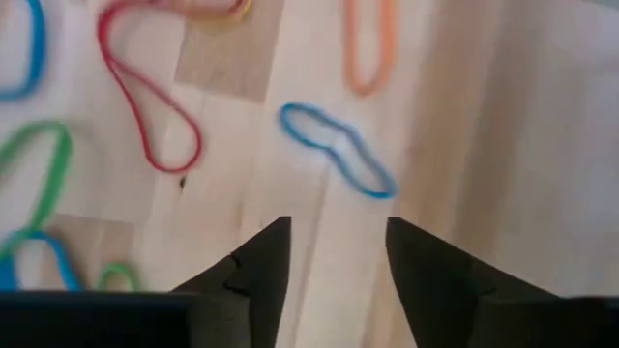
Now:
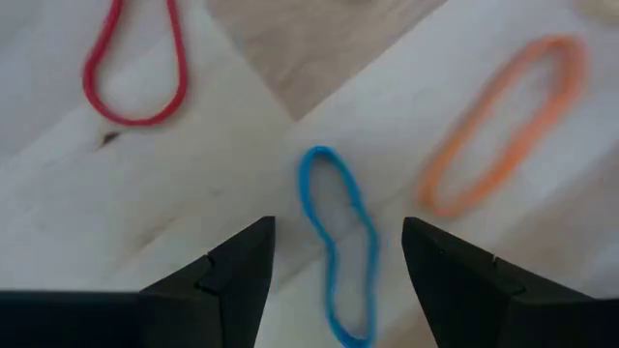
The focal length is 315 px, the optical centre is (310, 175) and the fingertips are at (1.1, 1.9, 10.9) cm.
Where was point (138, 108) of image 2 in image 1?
[184, 157]
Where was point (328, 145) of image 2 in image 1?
[287, 101]
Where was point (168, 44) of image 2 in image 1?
[173, 112]
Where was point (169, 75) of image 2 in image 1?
[185, 129]
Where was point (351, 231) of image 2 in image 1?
[335, 136]
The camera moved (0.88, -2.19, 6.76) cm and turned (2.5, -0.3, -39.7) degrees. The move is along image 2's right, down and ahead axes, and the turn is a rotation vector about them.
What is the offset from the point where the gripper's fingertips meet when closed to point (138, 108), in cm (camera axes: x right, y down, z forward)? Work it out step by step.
In image 1: (184, 157)
Lens distortion: small
With the camera's turn undone = (184, 157) rotated by (-2.5, 0.3, 39.7) degrees = (222, 95)
Disparity in x = 222 - 138 = 84 px
Pixels from centre = 222 - 310 = -88 px
Depth = (focal length * move right - pixels from centre * move ahead) / disparity = (315 * 0.88 - (-88) * 6.76) / 84 = (277.2 - (-594.88)) / 84 = 872.08 / 84 = 10.4 cm
Right of the camera = (x - centre x) * depth / focal length = (138 - 310) * 10.4 / 315 = -5.7 cm
Down from the camera = (y - centre y) * depth / focal length = (108 - 175) * 10.4 / 315 = -2.2 cm
Offset = (right, down, depth) - fingertips = (-5.7, -2.2, 10.4) - (1.1, 1.9, 10.9) = (-6.8, -4.1, -0.5) cm
Is that point where the fingertips would close? no
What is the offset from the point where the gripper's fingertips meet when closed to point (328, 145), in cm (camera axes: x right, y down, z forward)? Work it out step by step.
In image 1: (287, 101)
Lens distortion: small
With the camera's turn undone = (287, 101) rotated by (-2.5, 0.3, 39.7) degrees = (336, 117)
Disparity in y = 117 - 145 = -28 px
Pixels from centre = 117 - 175 = -58 px
Depth = (focal length * move down - pixels from centre * move ahead) / disparity = (315 * (-2.19) - (-58) * 6.76) / (-28) = (-689.85 - (-392.08)) / (-28) = -297.77 / (-28) = 10.6 cm
Right of the camera = (x - centre x) * depth / focal length = (328 - 310) * 10.6 / 315 = 0.6 cm
Down from the camera = (y - centre y) * depth / focal length = (145 - 175) * 10.6 / 315 = -1.0 cm
Offset = (right, down, depth) - fingertips = (0.6, -1.0, 10.6) - (1.1, 1.9, 10.9) = (-0.5, -2.9, -0.3) cm
Is that point where the fingertips would close? no
